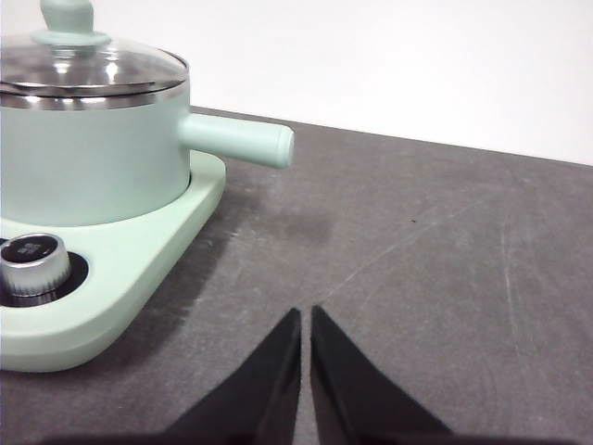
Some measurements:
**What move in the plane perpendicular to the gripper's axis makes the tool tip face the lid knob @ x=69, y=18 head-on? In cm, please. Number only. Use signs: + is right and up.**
(-15.5, 9.7)

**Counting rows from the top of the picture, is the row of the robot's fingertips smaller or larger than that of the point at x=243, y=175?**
larger

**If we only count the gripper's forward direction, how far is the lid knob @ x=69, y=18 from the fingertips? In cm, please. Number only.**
20.0

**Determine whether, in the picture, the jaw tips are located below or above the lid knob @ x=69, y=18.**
below

